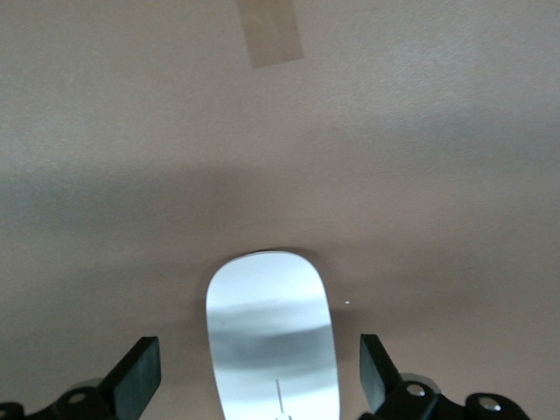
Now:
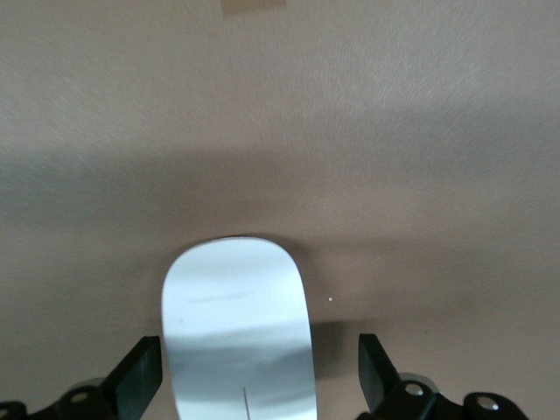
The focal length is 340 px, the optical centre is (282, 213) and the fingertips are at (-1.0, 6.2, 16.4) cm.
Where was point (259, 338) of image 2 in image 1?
[287, 337]
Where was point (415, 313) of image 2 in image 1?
[420, 312]
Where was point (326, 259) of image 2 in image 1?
[343, 266]
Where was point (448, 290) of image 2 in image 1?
[449, 291]
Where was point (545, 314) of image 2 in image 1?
[538, 310]
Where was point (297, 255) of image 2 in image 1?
[319, 264]
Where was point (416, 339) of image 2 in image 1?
[422, 336]
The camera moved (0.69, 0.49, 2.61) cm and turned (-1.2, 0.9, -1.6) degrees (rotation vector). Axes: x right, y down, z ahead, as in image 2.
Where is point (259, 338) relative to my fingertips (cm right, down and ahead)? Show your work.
Match in image 1: (287, 337)
Lens distortion: small
Without the rotation = (287, 337) rotated by (1.2, -0.9, 1.6) degrees = (278, 329)
Shift in x = 278 − 259 = 19 px
Pixels from centre = 278 − 282 = -4 px
Depth = (focal length × move right − pixels from centre × move ahead) ÷ shift = (340 × 0.69 − (-4) × 2.61) ÷ 19 = (234.6 − (-10.44)) ÷ 19 = 245.04 ÷ 19 = 12.9 cm
Right of the camera = (x − centre x) × depth ÷ focal length = (259 − 282) × 12.9 ÷ 340 = -0.9 cm
Down from the camera = (y − centre y) × depth ÷ focal length = (338 − 213) × 12.9 ÷ 340 = 4.7 cm
From the fingertips = (right, down, depth) − fingertips = (-0.9, 4.7, 12.9) − (-1.0, 6.2, 16.4) = (0.1, -1.5, -3.5) cm
Would the fingertips close on that exact spot? maybe
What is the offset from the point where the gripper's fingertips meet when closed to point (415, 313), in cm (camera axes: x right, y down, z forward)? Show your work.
Match in image 1: (420, 312)
Lens distortion: small
Without the rotation = (420, 312) rotated by (1.2, -0.9, 1.6) degrees = (410, 307)
Shift in y = 307 − 313 = -6 px, too small to triangulate
Depth ≈ 15.9 cm
Right of the camera = (x − centre x) × depth ÷ focal length = (415 − 282) × 15.9 ÷ 340 = 6.2 cm
Down from the camera = (y − centre y) × depth ÷ focal length = (313 − 213) × 15.9 ÷ 340 = 4.7 cm
From the fingertips = (right, down, depth) − fingertips = (6.2, 4.7, 15.9) − (-1.0, 6.2, 16.4) = (7.2, -1.5, -0.5) cm
Would the fingertips close on that exact spot? no
